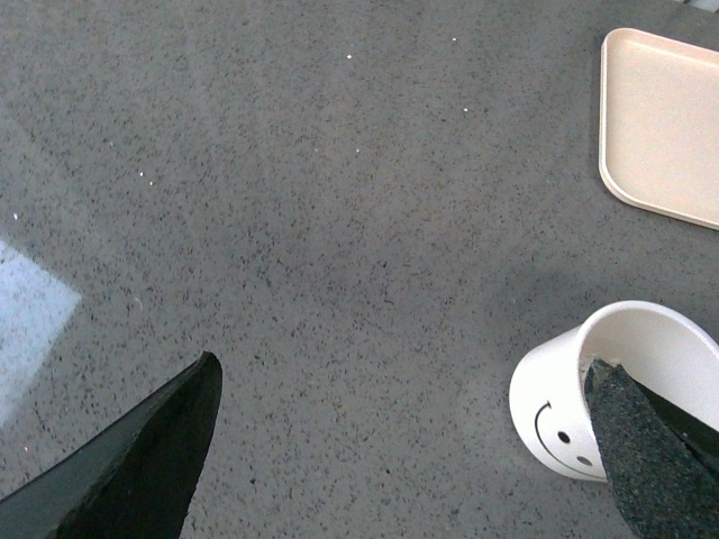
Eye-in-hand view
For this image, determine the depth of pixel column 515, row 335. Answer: About 314 millimetres
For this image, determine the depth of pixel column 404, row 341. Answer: About 301 millimetres
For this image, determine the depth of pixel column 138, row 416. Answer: About 77 millimetres
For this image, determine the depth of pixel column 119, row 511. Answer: About 66 millimetres
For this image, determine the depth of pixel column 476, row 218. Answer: About 346 millimetres
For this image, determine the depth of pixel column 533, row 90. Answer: About 410 millimetres
